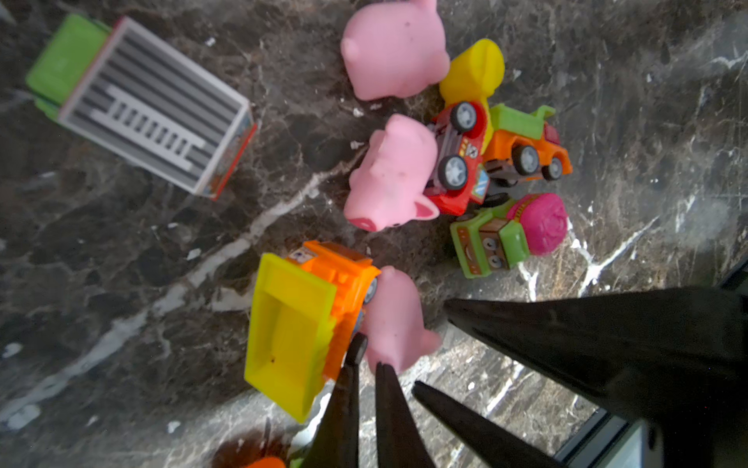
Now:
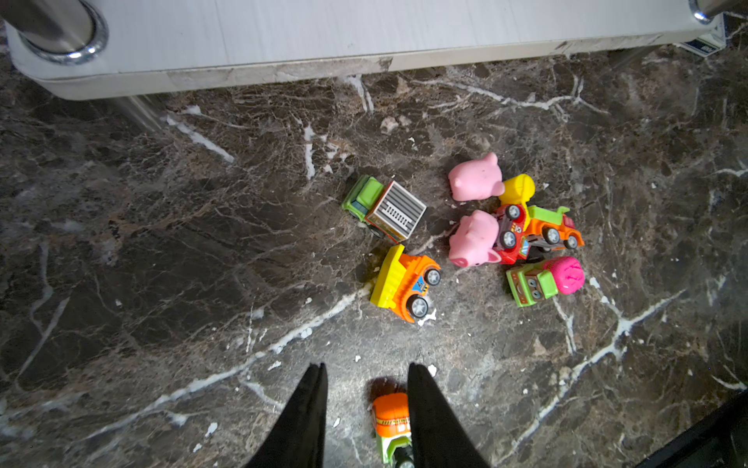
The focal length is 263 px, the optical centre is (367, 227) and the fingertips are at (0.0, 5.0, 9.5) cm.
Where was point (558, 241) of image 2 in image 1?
[535, 169]
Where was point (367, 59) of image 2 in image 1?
out of view
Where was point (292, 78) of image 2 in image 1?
out of view
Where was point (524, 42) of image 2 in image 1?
out of view
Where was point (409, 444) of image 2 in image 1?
out of view
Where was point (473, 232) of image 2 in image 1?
[384, 161]
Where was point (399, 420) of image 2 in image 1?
out of view
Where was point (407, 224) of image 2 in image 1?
[191, 154]
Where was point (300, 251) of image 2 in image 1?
out of view
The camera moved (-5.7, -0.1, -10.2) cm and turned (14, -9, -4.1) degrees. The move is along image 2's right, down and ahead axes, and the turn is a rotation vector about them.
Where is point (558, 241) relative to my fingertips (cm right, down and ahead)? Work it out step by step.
In image 1: (535, 169)
Lens distortion: small
Without the rotation = (535, 169) rotated by (-14, 9, 4.1) degrees = (598, 246)
Disparity in x = 598 - 558 = 40 px
Pixels from centre = 598 - 367 = 231 px
Depth = (focal length · move right - pixels from centre · move ahead) / disparity = (263 · (-5.7) - 231 · (-10.2)) / 40 = (-1499.1 - (-2356.2)) / 40 = 857.1 / 40 = 21.4 cm
Right of the camera = (x - centre x) · depth / focal length = (558 - 367) · 21.4 / 263 = 15.5 cm
Down from the camera = (y - centre y) · depth / focal length = (241 - 227) · 21.4 / 263 = 1.1 cm
Offset = (right, down, depth) - fingertips = (15.5, 1.1, 21.4) - (0.0, 5.0, 9.5) = (15.5, -3.9, 11.9) cm
If I closed now, would that point be between the fingertips? no
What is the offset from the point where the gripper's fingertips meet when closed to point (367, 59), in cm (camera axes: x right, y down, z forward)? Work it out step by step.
In image 1: out of view, so can't triangulate
Depth ≈ 15.2 cm
Right of the camera ≈ 0.0 cm
Down from the camera ≈ -9.1 cm
Offset = (right, down, depth) - fingertips = (0.0, -9.1, 15.2) - (0.0, 5.0, 9.5) = (0.0, -14.1, 5.7) cm
If I closed now, would that point be between the fingertips? no
